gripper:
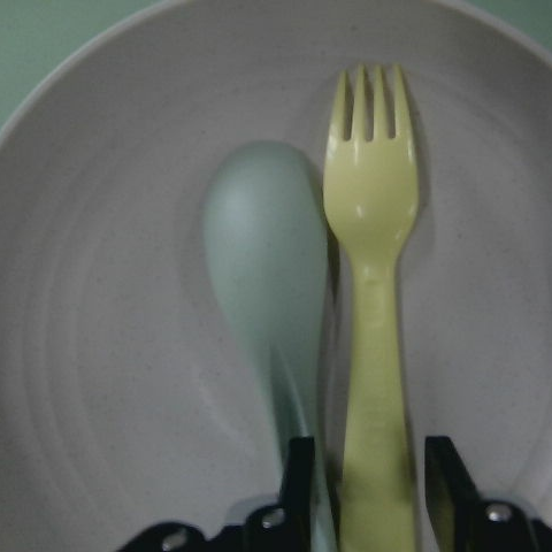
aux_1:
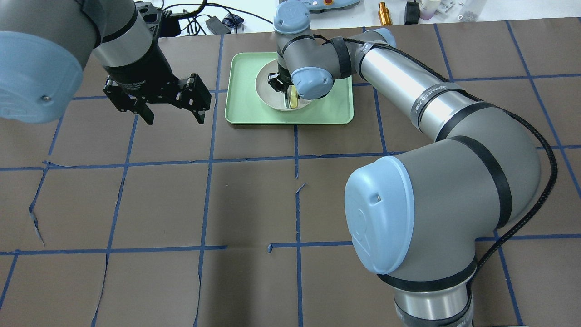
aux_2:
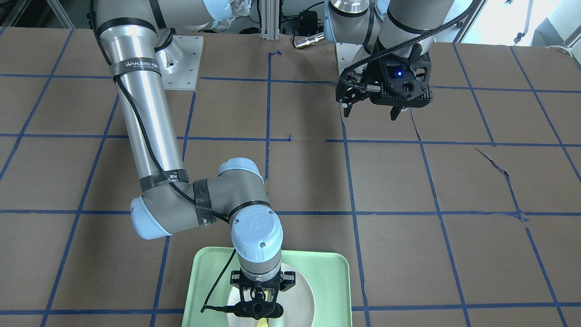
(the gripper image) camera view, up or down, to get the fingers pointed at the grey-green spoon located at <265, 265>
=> up
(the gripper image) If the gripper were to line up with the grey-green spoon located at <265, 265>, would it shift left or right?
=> left
